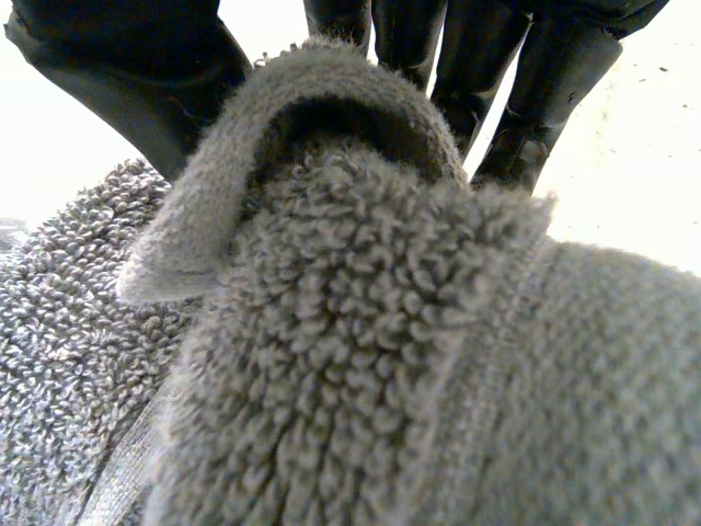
[request] What's the distance from my viewpoint to the spot at pixel 673,49? Give it in cm.
[reply] 54.6 centimeters
[request] Guess how far the spot at pixel 661,249 is from the lens. Give it in cm.
[reply] 56.3 centimeters
[request] Looking at this photo, what's the depth of the spot at pixel 682,123? Give it in cm.
[reply] 54.0 centimeters
[request] Please report the distance between the lens and the spot at pixel 694,126. Give it in cm.
[reply] 53.4 centimeters
